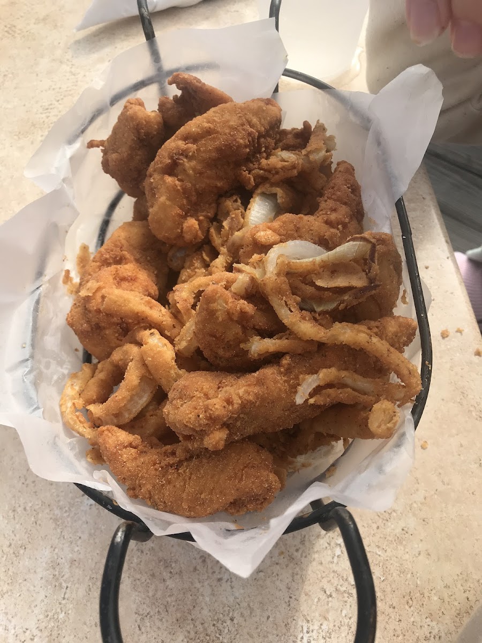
**What's the range from the camera to the fried onion ring at [351, 383]?**
about 13.8 inches

